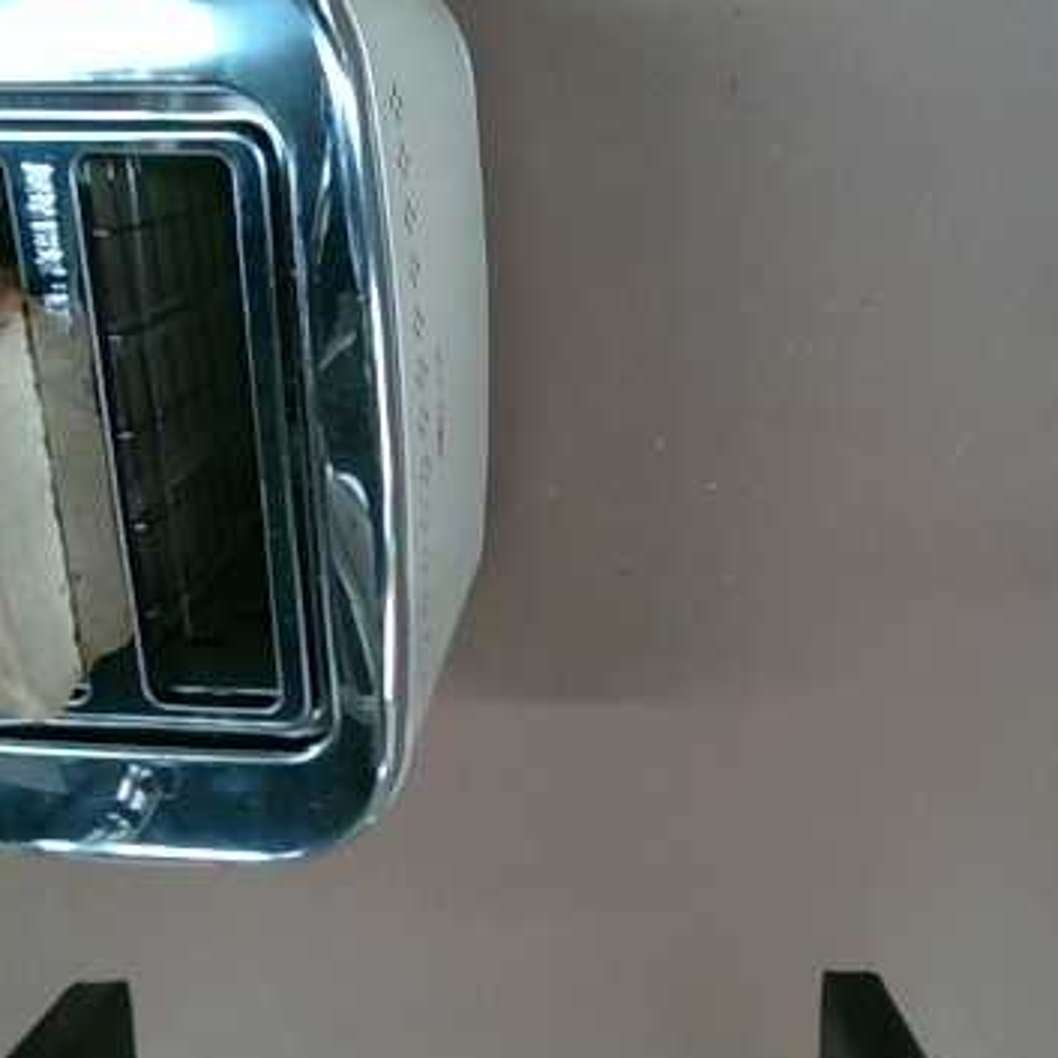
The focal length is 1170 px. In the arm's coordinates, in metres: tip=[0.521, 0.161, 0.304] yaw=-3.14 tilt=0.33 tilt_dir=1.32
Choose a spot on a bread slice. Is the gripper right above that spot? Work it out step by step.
Bread slice: at (4, 529)
Spot straight below the gripper: (597, 401)
Error right in the picture ≈ -0.120 m
Error up in the picture ≈ 0.030 m, ignoring height (the point only appears below the landing spot because of the viewpoint)
Picture right, in the arm's axes = (cos(yaw), sin(yaw)) = (cos(-3.14), sin(-3.14)) = (-1.000, -0.002)
Picture up, in the arm's axes = (-sin(yaw), cos(yaw)) = (0.002, -1.000)
Move = error right · picture right + error up · picture up = -0.120 · (-1.000, -0.002) + 0.030 · (0.002, -1.000) = (0.120, -0.030) m
New position = tip + move = (0.521, 0.161) + (0.120, -0.030) = (0.641, 0.131) m
Length of the move = √(0.120² + (-0.030)²) = 0.124 m
Lined up (within 0.02 m)? 0.124 ≥ 0.02, so no
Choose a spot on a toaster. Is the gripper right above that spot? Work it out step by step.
Toaster: at (124, 88)
Spot straight below the gripper: (597, 401)
Error right in the picture ≈ -0.091 m
Error up in the picture ≈ 0.119 m
Picture right, in the arm's axes = (cos(yaw), sin(yaw)) = (cos(-3.14), sin(-3.14)) = (-1.000, -0.002)
Picture up, in the arm's axes = (-sin(yaw), cos(yaw)) = (0.002, -1.000)
Move = error right · picture right + error up · picture up = -0.091 · (-1.000, -0.002) + 0.119 · (0.002, -1.000) = (0.091, -0.119) m
New position = tip + move = (0.521, 0.161) + (0.091, -0.119) = (0.612, 0.042) m
Length of the move = √(0.091² + (-0.119)²) = 0.150 m
Lined up (within 0.02 m)? 0.150 ≥ 0.02, so no
